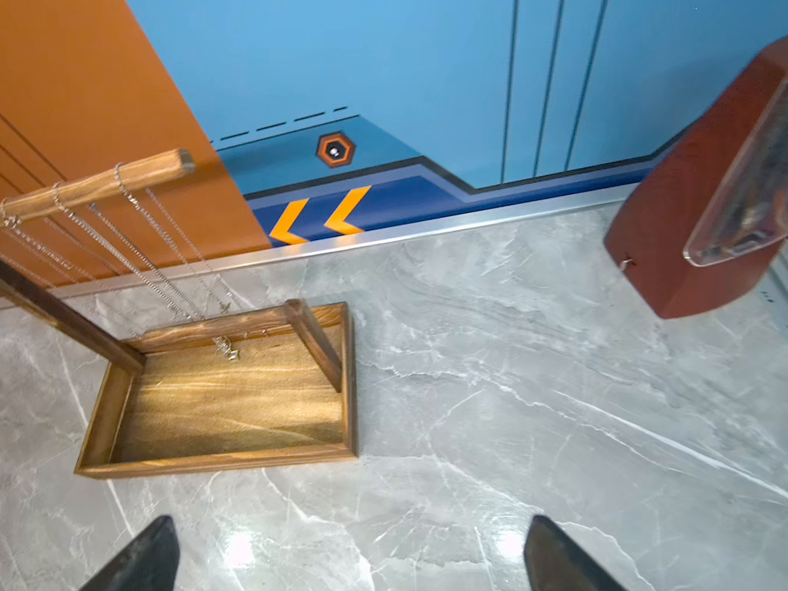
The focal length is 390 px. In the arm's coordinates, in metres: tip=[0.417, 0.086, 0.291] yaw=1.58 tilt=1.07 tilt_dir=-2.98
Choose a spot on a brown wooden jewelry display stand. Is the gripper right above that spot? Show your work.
Brown wooden jewelry display stand: at (190, 410)
Spot straight below the gripper: (439, 575)
Gap right in the picture ≈ -0.269 m
Gap up in the picture ≈ 0.151 m
Picture right, in the arm's axes = (cos(yaw), sin(yaw)) = (cos(1.58), sin(1.58)) = (-0.009, 1.000)
Picture up, in the arm's axes = (-sin(yaw), cos(yaw)) = (-1.000, -0.009)
Move = gap right × picture right + gap up × picture up = -0.269 × (-0.009, 1.000) + 0.151 × (-1.000, -0.009) = (-0.149, -0.270) m
Target = tip + move = (0.417, 0.086) + (-0.149, -0.270) = (0.268, -0.184) m
Distance to move = √((-0.149)² + (-0.270)²) = 0.308 m
Lined up (within 0.02 m)? 0.308 ≥ 0.02, so no
